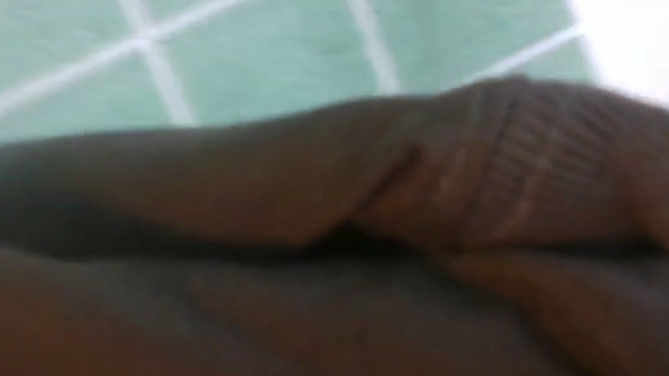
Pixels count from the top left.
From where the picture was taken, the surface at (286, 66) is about 246 millimetres away.
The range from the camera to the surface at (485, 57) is 261 millimetres.
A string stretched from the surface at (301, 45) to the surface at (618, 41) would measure 76 millimetres.
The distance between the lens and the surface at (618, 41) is 271 millimetres.
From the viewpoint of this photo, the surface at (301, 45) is 247 millimetres away.
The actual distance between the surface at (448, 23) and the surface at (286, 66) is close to 38 millimetres.
